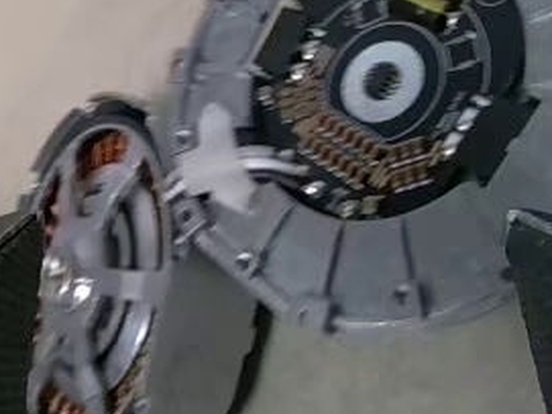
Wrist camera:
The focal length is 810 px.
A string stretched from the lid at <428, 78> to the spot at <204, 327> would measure 6.6 cm.
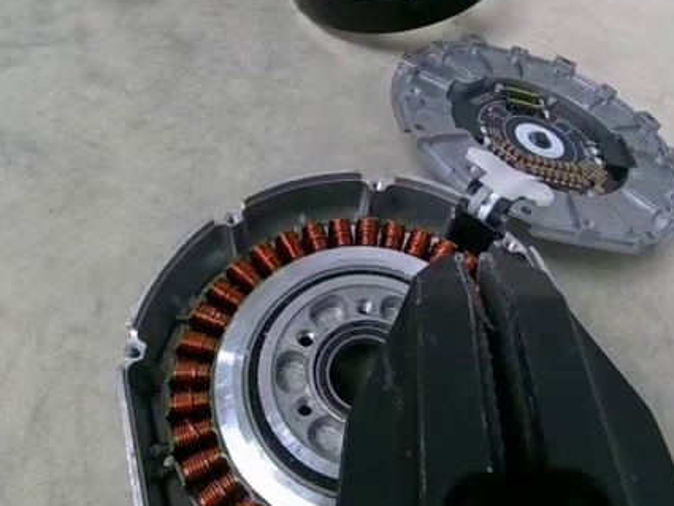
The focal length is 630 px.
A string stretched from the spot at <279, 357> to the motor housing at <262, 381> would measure 0.5 cm.
